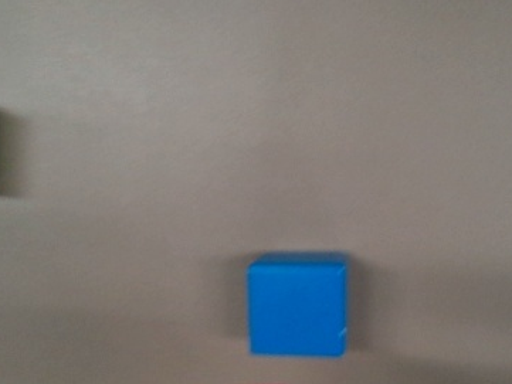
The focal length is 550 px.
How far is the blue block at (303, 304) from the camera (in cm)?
28.3
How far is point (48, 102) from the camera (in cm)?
33.5
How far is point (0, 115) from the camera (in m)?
0.34
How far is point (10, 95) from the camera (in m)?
0.34
